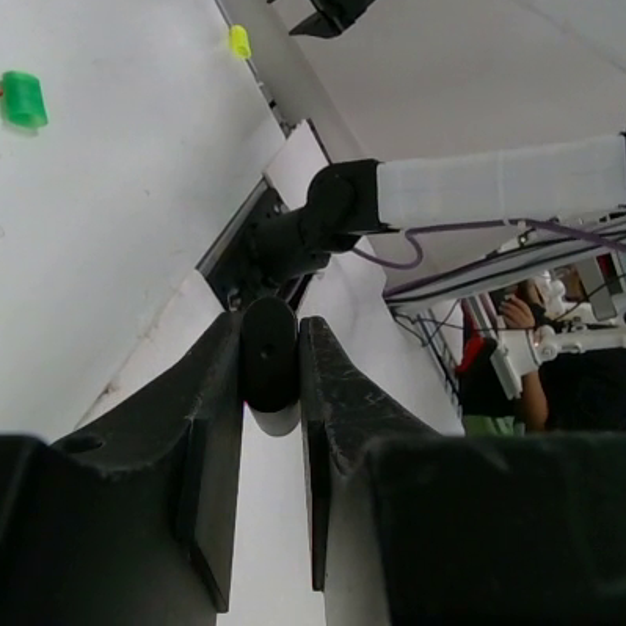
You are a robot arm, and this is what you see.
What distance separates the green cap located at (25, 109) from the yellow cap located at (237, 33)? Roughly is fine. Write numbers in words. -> Fifteen inches
